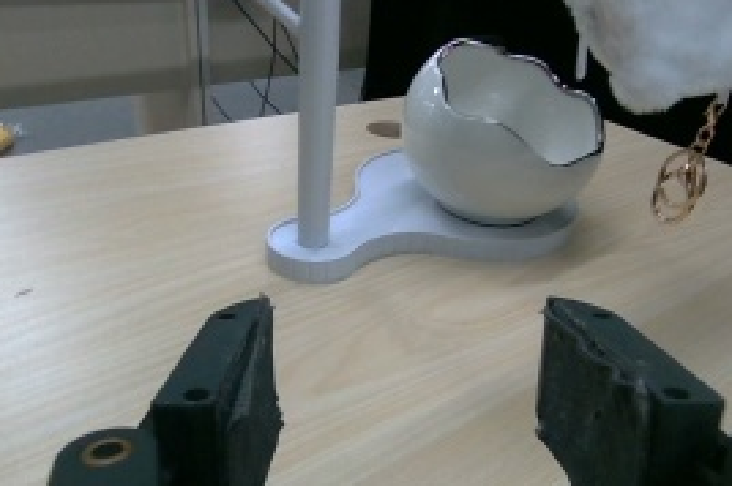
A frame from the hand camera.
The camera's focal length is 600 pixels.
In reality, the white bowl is 0.127 metres wide.
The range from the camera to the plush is 0.235 metres.
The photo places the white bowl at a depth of 0.340 metres.
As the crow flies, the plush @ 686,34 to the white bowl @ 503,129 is 0.116 metres.
